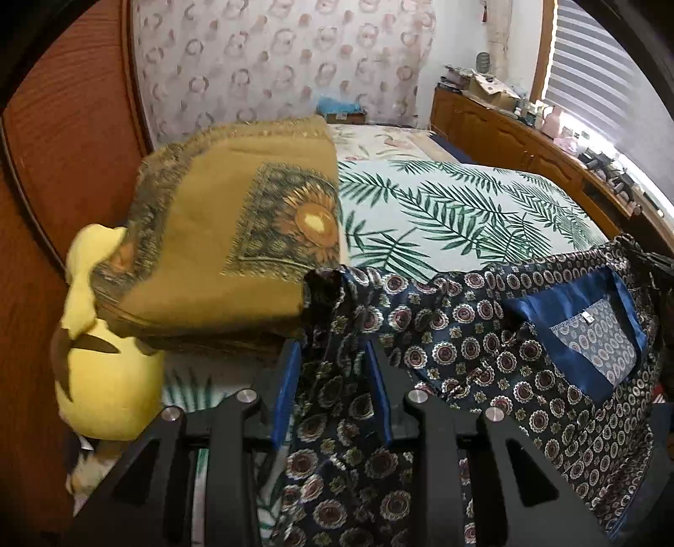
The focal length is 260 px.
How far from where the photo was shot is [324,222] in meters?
0.157

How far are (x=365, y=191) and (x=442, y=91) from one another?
2.205m

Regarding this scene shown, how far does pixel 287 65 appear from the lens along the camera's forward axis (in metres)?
1.366

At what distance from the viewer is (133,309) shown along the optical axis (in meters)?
0.110

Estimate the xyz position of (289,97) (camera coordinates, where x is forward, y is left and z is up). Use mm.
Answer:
(1569, 333, 1361)

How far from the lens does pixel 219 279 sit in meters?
0.125

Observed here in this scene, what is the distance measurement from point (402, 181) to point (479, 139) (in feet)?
5.731

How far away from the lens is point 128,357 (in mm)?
251

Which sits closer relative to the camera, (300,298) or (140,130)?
(300,298)

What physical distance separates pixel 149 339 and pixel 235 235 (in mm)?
85

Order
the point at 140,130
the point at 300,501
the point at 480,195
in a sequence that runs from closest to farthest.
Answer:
the point at 300,501
the point at 480,195
the point at 140,130

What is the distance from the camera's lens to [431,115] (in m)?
1.887

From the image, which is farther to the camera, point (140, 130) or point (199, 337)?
point (140, 130)

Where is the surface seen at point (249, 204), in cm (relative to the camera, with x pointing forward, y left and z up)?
(15.1, 5.3, 4.7)

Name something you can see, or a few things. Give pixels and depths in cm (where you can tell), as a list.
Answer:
- folded mustard blanket (236, 236): 14.0 cm
- dark navy garment (485, 337): 14.7 cm
- palm-leaf bed cover (442, 211): 26.3 cm
- yellow plush toy (105, 379)

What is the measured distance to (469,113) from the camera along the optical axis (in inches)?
57.02

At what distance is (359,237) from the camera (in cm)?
22.5

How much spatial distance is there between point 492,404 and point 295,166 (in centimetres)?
20.5
